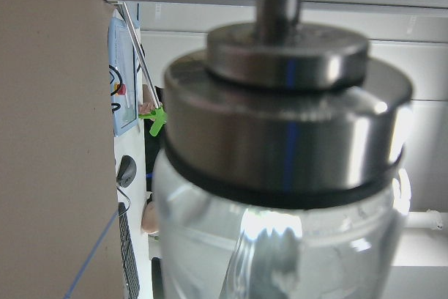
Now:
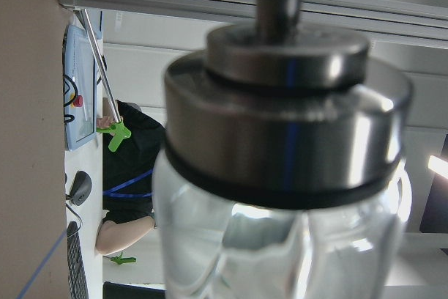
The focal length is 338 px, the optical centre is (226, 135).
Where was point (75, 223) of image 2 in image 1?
[123, 204]
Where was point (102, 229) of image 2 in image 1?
[146, 209]
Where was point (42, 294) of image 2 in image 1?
[100, 266]
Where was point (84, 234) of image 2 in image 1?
[132, 214]
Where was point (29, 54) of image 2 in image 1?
[80, 49]
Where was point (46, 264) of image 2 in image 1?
[102, 240]
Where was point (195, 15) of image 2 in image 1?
[230, 1]
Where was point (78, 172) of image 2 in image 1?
[124, 156]
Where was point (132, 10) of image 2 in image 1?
[170, 1]
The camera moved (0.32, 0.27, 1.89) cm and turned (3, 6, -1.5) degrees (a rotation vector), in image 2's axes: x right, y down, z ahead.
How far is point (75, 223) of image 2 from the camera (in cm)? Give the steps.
Match in image 1: (123, 204)
Lens distortion: small
With the camera's turn undone = (123, 204) rotated by (-3, -6, 1.5) degrees = (79, 222)
Shift in x = 79 - 75 = 4 px, too small to triangulate
Depth ≈ 94.6 cm
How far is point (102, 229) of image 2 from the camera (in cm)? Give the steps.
Match in image 1: (146, 209)
Lens distortion: small
With the camera's turn undone = (146, 209) rotated by (-3, -6, 1.5) degrees = (104, 228)
Shift in x = 104 - 102 = 2 px, too small to triangulate
Depth ≈ 128.9 cm
